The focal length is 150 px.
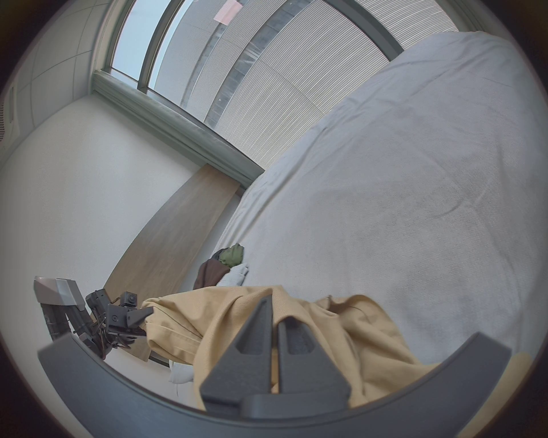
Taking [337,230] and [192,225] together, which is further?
[192,225]

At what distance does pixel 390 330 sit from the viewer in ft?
0.258

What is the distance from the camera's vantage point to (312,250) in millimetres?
231

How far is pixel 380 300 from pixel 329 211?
0.166 meters

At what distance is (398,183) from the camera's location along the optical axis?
0.516 ft

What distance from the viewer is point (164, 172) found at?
1.039 meters

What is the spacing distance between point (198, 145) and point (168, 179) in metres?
0.379

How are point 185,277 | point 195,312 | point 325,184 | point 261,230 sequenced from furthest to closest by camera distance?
point 185,277
point 261,230
point 325,184
point 195,312

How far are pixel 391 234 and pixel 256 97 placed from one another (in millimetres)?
1197

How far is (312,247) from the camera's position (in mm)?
235

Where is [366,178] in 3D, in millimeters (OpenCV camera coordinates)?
(154, -68, 215)

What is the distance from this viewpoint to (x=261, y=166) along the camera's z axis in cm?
126.8

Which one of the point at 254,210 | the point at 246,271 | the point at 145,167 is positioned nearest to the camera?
the point at 246,271

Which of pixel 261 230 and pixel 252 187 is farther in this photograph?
pixel 252 187

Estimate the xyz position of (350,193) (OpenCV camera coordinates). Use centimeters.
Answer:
(13.0, -4.4, 23.1)

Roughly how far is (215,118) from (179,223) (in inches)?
35.59

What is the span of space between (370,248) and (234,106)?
1.281 meters

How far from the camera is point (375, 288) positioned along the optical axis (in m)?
0.120

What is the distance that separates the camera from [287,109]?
90.3 cm

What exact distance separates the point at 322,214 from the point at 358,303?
0.172 m

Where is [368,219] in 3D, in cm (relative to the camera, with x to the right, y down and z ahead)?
(12.5, 0.0, 17.4)

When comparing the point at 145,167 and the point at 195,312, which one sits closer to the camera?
the point at 195,312

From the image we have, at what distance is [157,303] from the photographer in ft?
0.560
